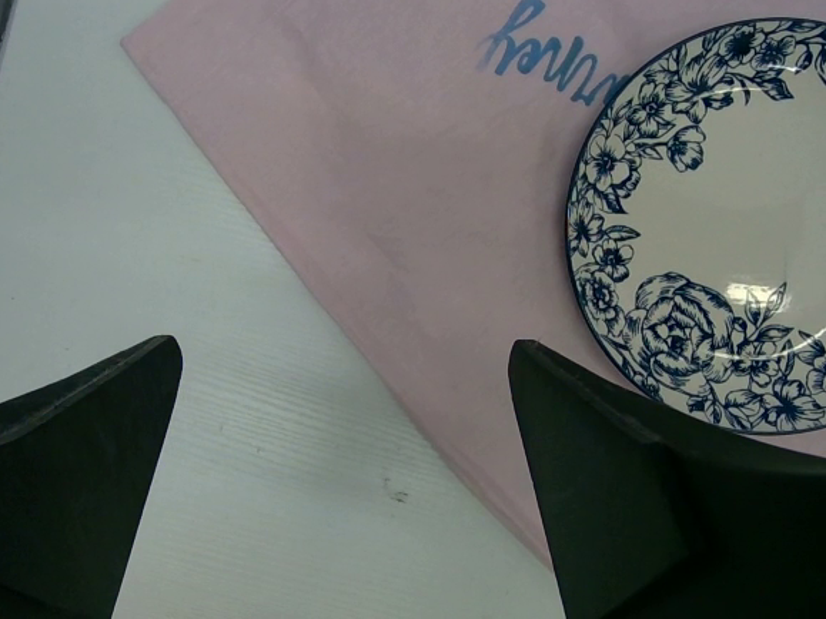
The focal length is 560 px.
With the patterned plate near x=699, y=194 as the goal, is the required motion of the cloth near x=337, y=70 to the left or to the right in the image? -> right
In this photo, which way must the cloth near x=337, y=70 travel vertically to reach the patterned plate near x=699, y=194: up or down? -> down
